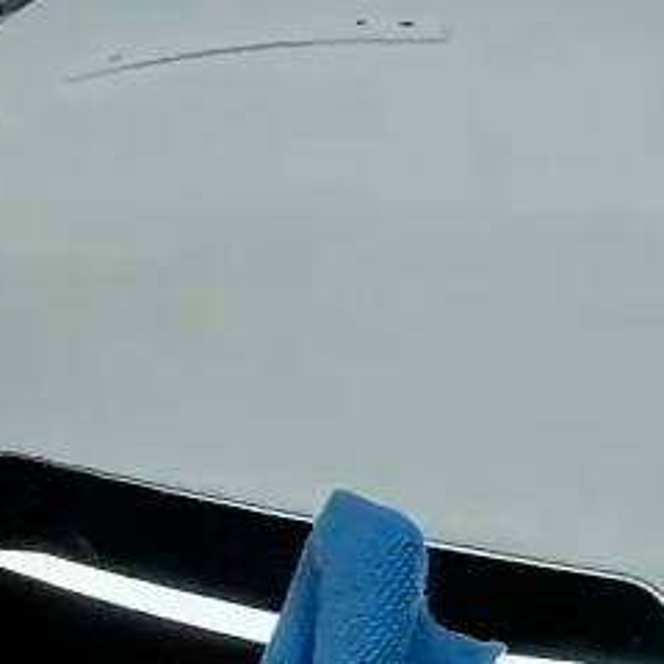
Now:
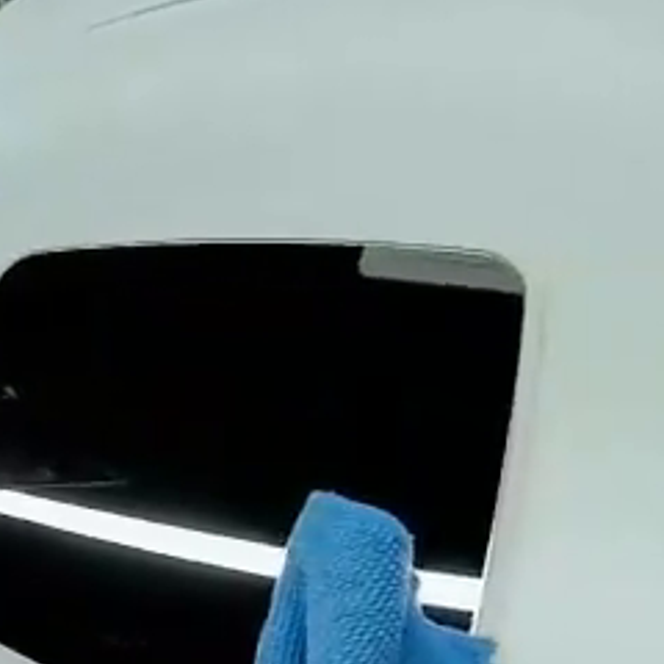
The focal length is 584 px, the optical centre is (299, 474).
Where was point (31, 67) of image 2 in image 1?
[18, 116]
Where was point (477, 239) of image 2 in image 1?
[630, 524]
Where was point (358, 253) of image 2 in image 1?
[493, 549]
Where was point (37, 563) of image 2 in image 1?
out of view
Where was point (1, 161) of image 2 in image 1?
out of view
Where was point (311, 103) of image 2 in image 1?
[392, 246]
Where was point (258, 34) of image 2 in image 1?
[303, 115]
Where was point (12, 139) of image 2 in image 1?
out of view
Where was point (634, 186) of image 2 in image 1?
out of view
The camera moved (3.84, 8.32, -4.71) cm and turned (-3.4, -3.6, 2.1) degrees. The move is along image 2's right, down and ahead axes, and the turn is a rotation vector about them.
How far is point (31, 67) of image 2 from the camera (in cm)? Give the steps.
Same point in image 1: (18, 116)
Lens distortion: too large to triangulate
Depth ≈ 41.5 cm
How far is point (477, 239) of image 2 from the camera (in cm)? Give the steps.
Same point in image 1: (630, 524)
Lens distortion: too large to triangulate
Depth ≈ 18.3 cm
